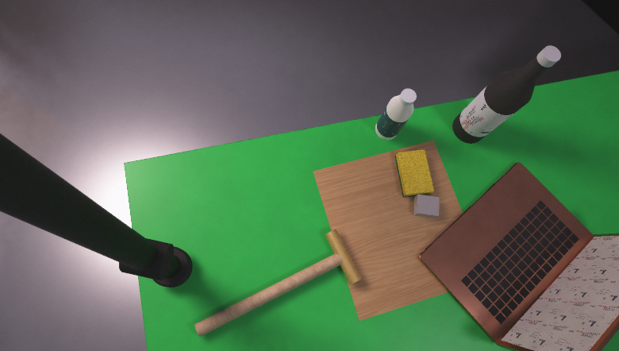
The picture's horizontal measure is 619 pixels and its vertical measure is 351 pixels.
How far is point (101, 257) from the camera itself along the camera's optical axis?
1.524 meters

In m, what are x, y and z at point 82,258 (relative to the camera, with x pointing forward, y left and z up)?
(1.518, 0.830, -0.304)

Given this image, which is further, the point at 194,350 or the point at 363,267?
the point at 363,267

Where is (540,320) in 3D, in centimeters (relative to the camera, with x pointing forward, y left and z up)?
(78.2, -43.2, -27.2)

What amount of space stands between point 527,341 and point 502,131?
46.1 cm

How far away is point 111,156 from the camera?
5.383ft

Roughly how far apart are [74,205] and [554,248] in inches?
35.59

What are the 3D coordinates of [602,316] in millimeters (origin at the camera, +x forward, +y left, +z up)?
(682, -480, -230)

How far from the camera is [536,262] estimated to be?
87.3cm

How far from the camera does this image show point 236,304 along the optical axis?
31.01 inches

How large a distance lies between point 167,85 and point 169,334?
123.1 centimetres

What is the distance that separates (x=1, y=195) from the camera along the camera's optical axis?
0.893 feet

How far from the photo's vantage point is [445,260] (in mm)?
858

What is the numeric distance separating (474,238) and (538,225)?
0.148m

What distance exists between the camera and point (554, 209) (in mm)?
913

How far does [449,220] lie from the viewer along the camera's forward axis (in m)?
0.896

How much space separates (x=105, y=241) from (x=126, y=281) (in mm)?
1201

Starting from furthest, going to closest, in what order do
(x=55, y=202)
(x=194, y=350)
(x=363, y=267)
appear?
(x=363, y=267) → (x=194, y=350) → (x=55, y=202)

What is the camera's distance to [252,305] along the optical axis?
0.786m

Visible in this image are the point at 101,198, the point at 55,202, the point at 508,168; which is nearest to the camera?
the point at 55,202

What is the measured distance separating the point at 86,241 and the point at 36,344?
4.402ft

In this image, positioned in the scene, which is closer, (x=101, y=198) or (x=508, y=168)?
(x=508, y=168)

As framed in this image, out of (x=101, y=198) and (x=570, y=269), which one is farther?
(x=101, y=198)
